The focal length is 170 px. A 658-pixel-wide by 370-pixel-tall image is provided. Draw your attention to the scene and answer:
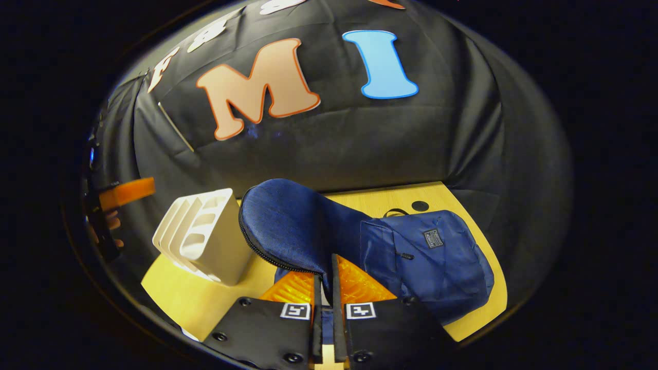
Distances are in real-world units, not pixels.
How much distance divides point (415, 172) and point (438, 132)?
17.9 centimetres

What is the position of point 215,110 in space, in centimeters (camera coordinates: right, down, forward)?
(-37.6, -29.7, 38.0)

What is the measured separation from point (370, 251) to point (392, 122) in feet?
1.254

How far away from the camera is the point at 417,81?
0.313 meters

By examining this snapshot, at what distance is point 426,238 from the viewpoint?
286 mm

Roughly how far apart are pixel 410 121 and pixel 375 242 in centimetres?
38.5

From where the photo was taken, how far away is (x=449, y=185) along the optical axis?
52.3cm

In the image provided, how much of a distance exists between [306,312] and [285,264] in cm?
4.5

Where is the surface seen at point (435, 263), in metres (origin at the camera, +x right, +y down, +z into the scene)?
(0.200, 0.159, 0.231)

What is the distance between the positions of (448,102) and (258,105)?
57.2cm

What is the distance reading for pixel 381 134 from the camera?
43.0cm

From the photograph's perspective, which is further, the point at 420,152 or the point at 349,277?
the point at 420,152

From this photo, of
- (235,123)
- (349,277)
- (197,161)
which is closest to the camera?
(349,277)

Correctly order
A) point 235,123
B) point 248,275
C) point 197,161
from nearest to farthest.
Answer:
1. point 248,275
2. point 235,123
3. point 197,161

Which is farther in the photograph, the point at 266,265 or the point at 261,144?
the point at 261,144

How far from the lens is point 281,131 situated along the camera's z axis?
0.441 metres

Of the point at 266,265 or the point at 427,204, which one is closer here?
the point at 266,265

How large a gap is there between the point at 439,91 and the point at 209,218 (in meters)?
0.755

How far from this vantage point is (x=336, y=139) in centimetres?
45.2

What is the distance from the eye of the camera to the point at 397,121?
0.399 m

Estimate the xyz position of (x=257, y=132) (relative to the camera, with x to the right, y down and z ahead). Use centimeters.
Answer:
(-21.9, -19.8, 44.3)

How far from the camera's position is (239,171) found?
1.794ft

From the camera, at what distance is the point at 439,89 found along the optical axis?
31.2 centimetres
